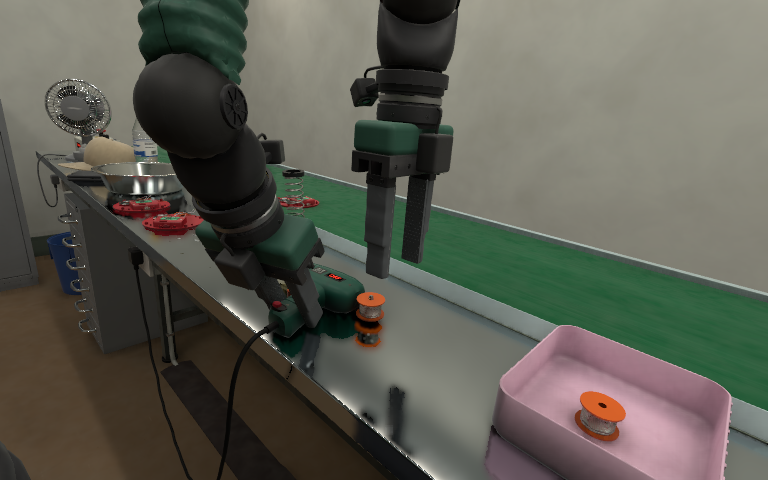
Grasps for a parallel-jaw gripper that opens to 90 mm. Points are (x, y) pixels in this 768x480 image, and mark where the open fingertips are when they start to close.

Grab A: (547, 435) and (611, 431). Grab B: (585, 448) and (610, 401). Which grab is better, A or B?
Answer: B

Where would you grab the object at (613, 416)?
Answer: [[563, 406], [634, 439]]

